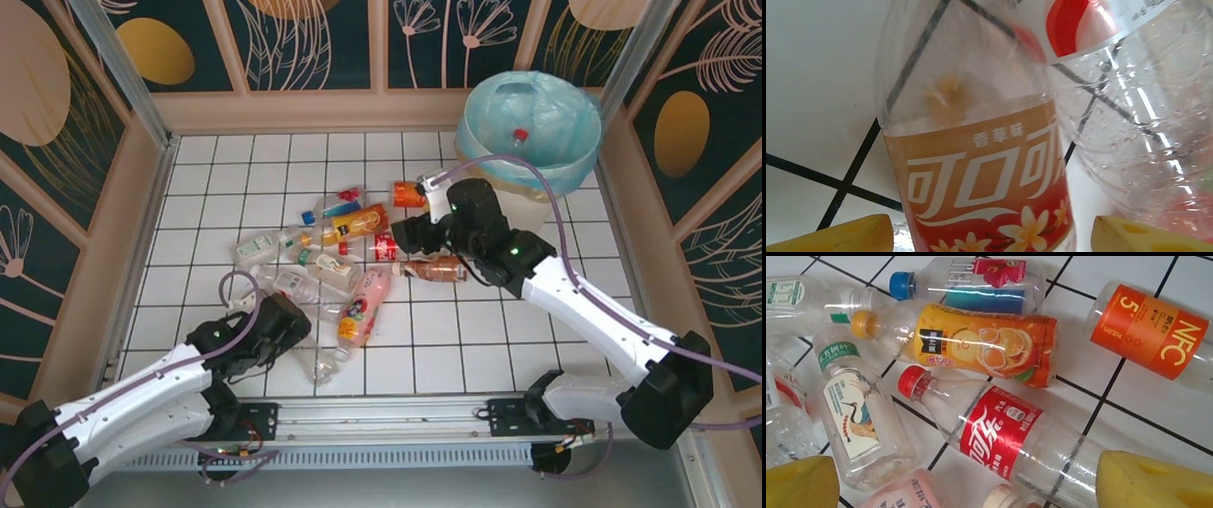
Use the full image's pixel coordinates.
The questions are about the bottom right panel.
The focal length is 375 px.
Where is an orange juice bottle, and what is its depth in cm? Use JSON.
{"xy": [980, 341], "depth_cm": 32.5}
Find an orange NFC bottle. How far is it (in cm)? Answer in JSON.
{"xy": [1167, 336], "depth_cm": 29.6}
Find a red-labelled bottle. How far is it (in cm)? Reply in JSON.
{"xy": [1004, 441], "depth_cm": 27.4}
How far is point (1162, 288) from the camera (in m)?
0.384
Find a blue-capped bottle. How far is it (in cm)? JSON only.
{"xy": [967, 278], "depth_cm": 37.0}
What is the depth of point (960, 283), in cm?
37.2
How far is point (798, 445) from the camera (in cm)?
35.3
